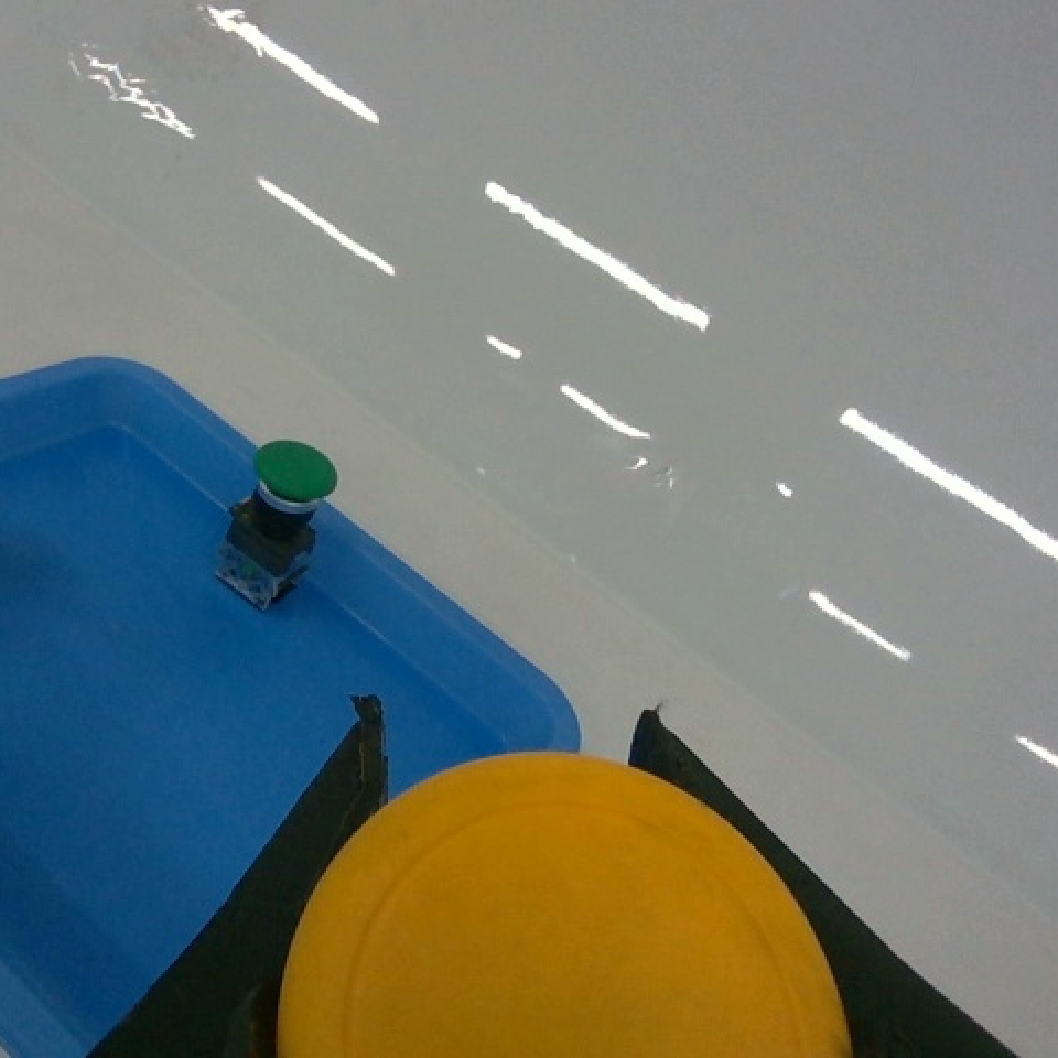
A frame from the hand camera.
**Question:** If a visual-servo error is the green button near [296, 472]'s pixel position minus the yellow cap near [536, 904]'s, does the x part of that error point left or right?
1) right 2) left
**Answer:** 2) left

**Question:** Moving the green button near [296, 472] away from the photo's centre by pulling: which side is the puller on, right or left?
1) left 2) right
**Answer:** 1) left

